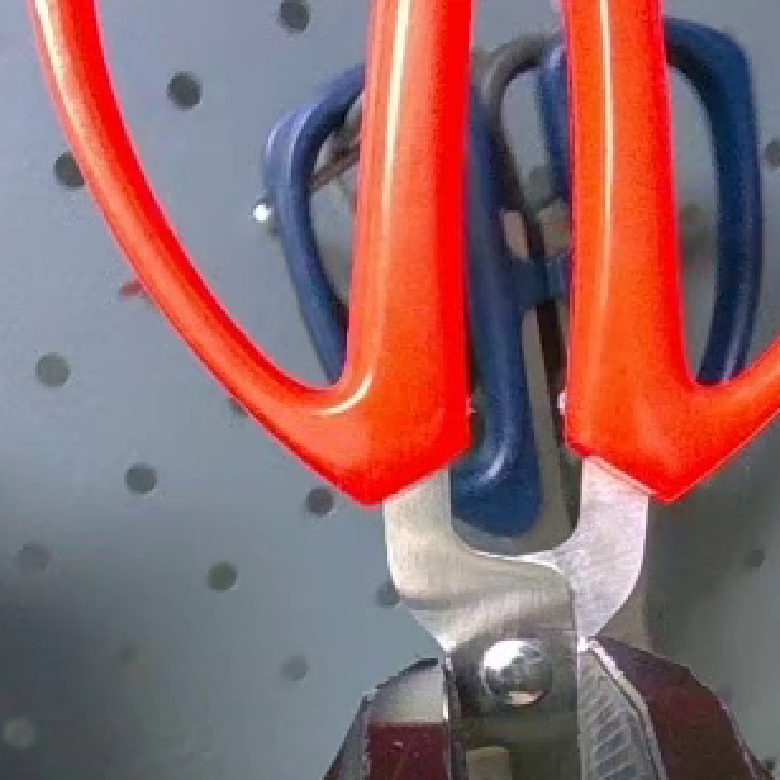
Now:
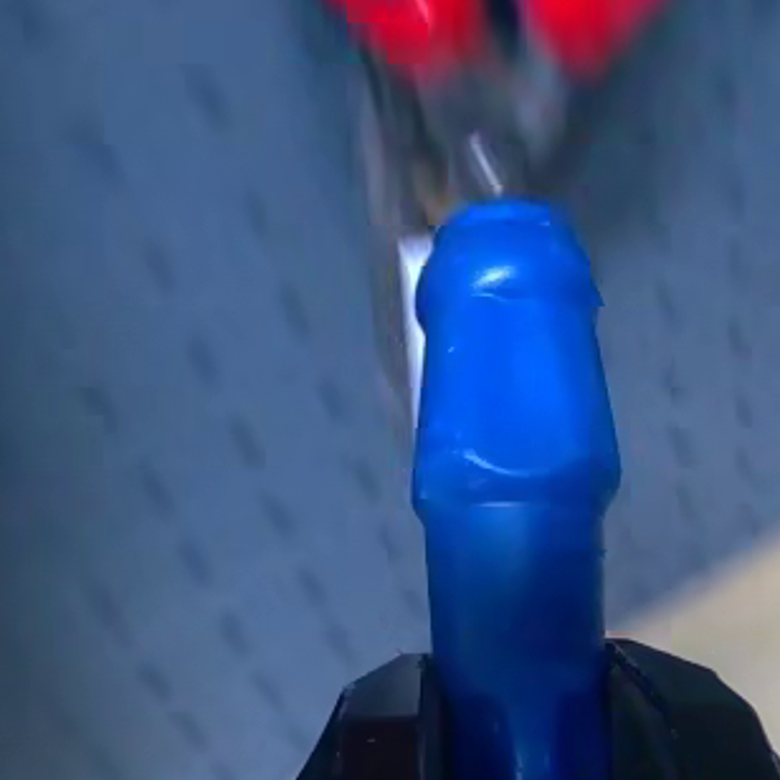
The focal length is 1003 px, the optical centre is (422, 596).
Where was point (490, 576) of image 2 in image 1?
moved
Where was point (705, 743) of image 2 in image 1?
on the gripper
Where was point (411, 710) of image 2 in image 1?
on the gripper
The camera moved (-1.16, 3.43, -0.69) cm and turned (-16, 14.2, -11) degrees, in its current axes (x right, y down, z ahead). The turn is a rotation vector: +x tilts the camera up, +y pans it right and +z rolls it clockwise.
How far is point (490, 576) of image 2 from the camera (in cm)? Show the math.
Match in image 1: it moved, so can't triangulate
Depth ≈ 9.0 cm
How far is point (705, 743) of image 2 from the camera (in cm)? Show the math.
Match in image 1: it moves with the camera, so can't triangulate
Depth ≈ 7.8 cm
